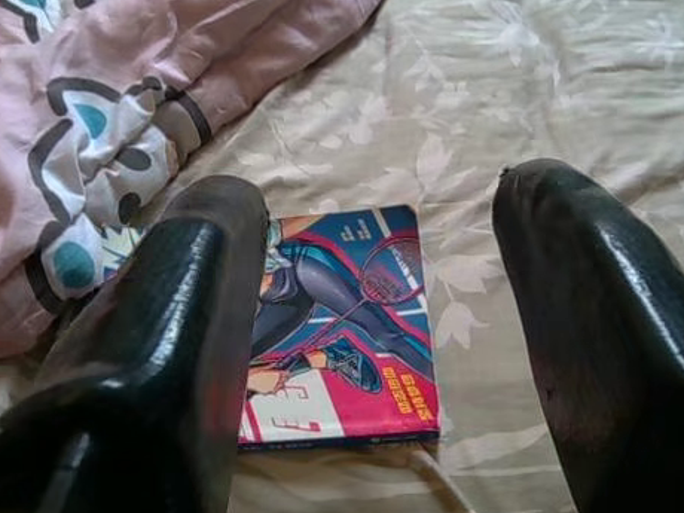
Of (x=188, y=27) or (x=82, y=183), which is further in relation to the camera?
(x=188, y=27)

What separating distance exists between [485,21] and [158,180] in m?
0.317

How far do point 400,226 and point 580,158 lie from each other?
15.3 cm

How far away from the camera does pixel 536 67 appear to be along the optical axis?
0.481 meters

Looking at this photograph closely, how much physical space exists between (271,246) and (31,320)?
0.143 meters

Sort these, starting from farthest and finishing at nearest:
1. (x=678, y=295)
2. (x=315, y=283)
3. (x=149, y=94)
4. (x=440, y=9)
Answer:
(x=440, y=9) → (x=149, y=94) → (x=315, y=283) → (x=678, y=295)

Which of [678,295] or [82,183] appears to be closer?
[678,295]

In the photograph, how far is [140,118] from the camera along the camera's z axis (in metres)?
0.422

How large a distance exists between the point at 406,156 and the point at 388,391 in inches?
7.33

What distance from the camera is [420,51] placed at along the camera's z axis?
1.650 feet

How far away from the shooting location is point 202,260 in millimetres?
68

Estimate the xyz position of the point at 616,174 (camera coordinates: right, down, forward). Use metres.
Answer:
(0.196, -0.058, 0.410)

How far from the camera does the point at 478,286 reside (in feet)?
1.210

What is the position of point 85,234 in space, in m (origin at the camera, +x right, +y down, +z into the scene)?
(-0.158, -0.014, 0.370)

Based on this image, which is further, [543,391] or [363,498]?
[363,498]

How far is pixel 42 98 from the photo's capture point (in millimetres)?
400

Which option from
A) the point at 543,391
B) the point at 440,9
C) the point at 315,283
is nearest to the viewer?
the point at 543,391

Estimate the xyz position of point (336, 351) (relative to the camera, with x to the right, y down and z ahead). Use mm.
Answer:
(-3, 55, 343)

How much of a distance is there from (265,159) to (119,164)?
100 millimetres

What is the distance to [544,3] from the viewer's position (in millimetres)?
528

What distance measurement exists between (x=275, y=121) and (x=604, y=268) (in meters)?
0.422

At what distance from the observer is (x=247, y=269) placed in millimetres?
83

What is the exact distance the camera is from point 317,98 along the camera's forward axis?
1.563 feet
